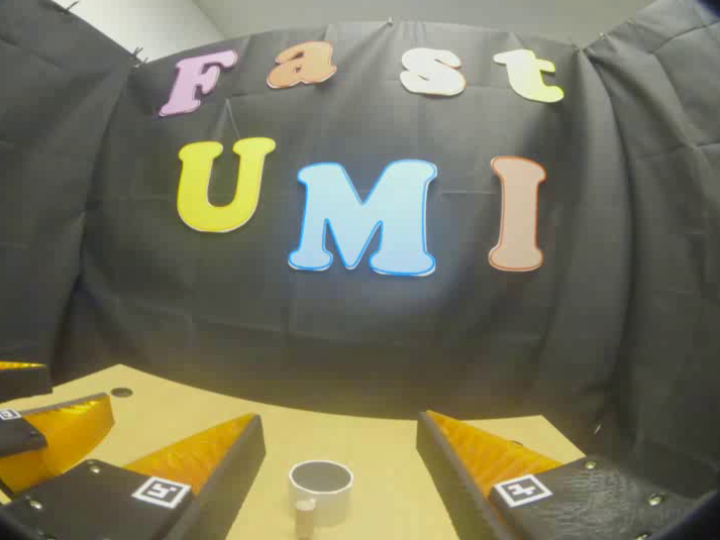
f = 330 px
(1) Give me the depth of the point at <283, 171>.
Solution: 819 millimetres
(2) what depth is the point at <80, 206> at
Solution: 802 millimetres
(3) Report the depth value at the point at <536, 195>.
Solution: 719 millimetres
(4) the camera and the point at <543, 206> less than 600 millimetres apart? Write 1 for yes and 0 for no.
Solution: 0
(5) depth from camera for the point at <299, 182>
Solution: 814 millimetres
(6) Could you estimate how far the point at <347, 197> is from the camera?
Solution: 793 millimetres
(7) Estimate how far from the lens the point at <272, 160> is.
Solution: 824 millimetres
